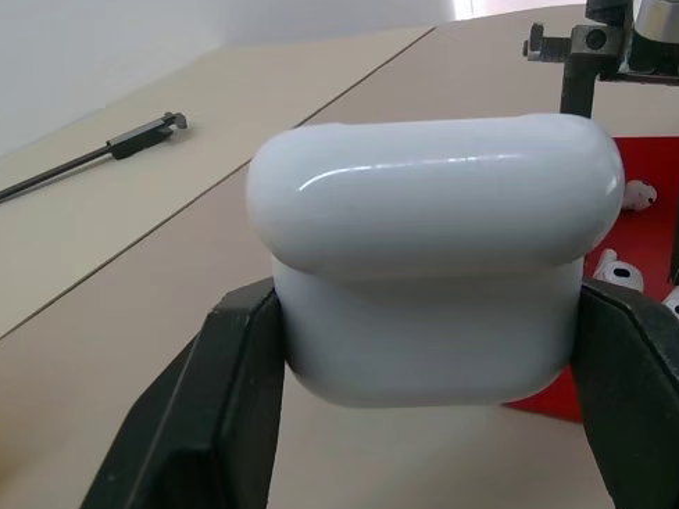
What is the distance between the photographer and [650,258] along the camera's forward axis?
210 mm

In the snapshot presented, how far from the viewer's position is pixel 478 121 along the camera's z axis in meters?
0.075

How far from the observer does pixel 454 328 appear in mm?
85

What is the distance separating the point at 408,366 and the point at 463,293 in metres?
0.015

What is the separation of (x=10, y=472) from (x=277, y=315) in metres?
0.180

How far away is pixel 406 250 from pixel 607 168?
0.095ft

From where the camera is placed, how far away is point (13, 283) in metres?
0.350

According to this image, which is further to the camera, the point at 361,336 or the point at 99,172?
the point at 99,172

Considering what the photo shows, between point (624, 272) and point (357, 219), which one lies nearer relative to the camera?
point (357, 219)

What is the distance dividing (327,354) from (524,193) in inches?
1.58

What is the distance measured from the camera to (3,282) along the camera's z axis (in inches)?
13.99

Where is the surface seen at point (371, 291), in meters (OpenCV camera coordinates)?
(0.005, 0.006, 0.084)

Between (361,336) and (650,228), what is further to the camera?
(650,228)

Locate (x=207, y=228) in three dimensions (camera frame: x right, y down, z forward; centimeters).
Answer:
(-8.2, -1.6, 34.8)

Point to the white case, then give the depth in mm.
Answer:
(435,257), 74 mm

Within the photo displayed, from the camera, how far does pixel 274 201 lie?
7.5 centimetres

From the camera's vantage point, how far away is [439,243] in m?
0.073

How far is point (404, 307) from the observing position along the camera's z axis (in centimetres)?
8.5
